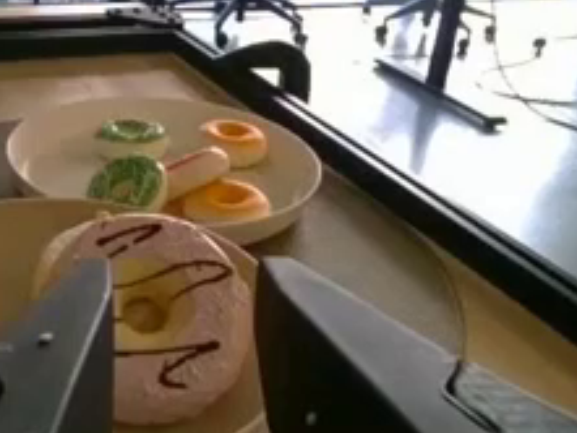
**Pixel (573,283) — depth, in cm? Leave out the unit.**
47.8

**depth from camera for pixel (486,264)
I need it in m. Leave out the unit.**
0.499

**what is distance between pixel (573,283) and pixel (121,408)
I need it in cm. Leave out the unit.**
26.5

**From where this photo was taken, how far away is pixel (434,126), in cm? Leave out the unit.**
319.8

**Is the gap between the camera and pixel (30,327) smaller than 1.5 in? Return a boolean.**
false

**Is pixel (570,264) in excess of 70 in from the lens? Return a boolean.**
true

